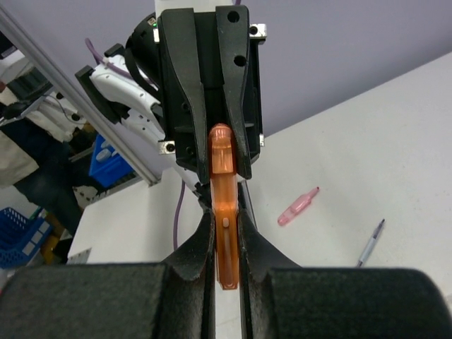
Edge to edge, the orange stubby marker at pixel column 223, row 172 spans 1.2 cm.
Lengthwise, the orange stubby marker at pixel column 223, row 172 comes in at around 7.6 cm.
The distance from the camera to the orange stubby marker at pixel column 223, row 172 is 12.5 cm.
